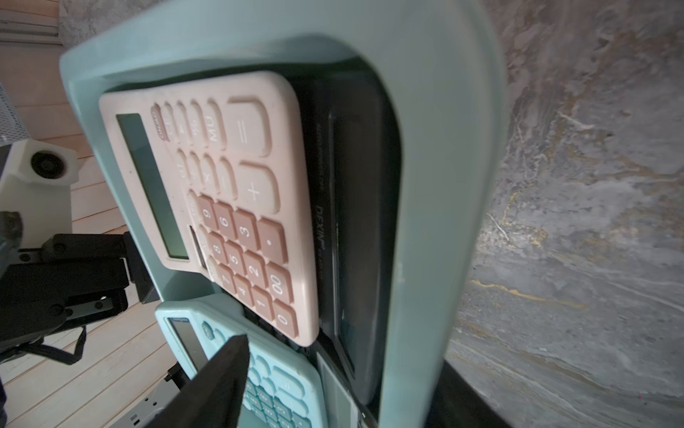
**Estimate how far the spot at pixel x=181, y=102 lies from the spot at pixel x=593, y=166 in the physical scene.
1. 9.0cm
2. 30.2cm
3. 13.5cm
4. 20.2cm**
4

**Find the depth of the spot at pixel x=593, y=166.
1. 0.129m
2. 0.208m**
1

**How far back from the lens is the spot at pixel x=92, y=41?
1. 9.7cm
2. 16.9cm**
1

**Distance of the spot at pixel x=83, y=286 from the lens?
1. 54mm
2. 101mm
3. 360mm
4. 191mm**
4

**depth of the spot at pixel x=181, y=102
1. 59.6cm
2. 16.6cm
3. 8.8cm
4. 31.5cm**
3

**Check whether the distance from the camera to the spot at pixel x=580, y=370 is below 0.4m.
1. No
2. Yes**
2

